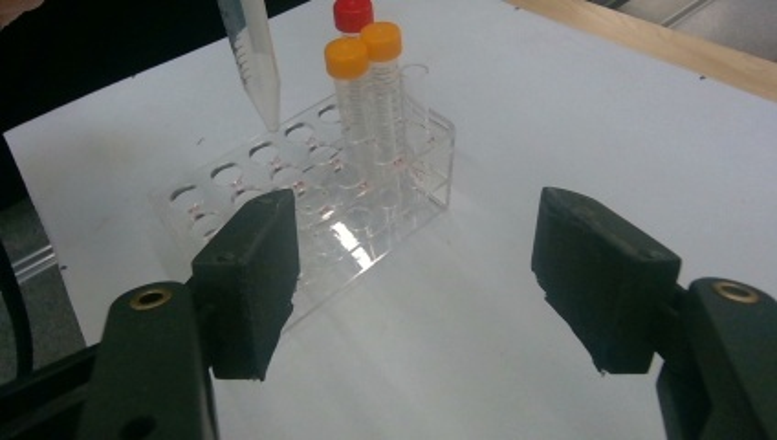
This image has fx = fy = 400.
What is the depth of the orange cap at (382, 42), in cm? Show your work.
Physical span ~ 1.8 cm
Edge pixels: (363, 42), (400, 42)
Span in pixels = 400 - 363 = 37 px
Depth = focal length * physical span / span in pixels = 400 * 1.8 / 37 = 19.5 cm
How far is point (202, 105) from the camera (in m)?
0.38
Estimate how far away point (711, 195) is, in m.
0.27
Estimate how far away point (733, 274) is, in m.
0.23
